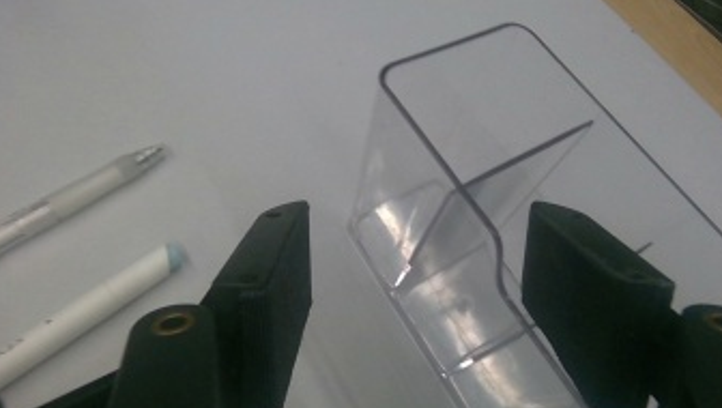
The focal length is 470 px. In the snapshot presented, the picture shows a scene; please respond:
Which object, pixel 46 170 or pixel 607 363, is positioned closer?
pixel 607 363

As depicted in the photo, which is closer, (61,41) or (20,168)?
(20,168)

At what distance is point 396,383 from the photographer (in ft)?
0.639

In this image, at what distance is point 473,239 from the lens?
0.135 metres

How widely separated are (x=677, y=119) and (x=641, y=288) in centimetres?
28.4

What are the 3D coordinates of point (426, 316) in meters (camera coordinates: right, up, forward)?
(0.030, -0.051, 0.211)

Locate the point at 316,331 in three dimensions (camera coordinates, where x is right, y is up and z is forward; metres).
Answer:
(-0.019, -0.055, 0.200)

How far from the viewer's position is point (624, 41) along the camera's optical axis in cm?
32.6

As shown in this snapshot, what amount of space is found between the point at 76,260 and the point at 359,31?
0.202m

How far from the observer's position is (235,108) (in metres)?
0.250

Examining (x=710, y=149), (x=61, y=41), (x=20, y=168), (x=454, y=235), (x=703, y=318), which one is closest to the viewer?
(x=703, y=318)

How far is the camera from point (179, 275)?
0.667 ft

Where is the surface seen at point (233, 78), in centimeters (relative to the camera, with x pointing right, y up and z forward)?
(-7.1, 7.0, 26.0)

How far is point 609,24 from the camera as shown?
0.331 m

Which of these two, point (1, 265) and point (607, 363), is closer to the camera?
point (607, 363)

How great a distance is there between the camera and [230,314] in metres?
0.065

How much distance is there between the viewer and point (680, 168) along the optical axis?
277 millimetres

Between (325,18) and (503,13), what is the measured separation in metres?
0.124

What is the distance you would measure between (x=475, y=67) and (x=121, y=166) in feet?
0.534

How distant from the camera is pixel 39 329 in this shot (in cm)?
17.5

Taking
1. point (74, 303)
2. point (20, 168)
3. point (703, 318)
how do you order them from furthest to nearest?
point (20, 168)
point (74, 303)
point (703, 318)

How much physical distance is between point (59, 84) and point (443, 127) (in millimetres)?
197

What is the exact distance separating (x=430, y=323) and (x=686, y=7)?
183.5 cm
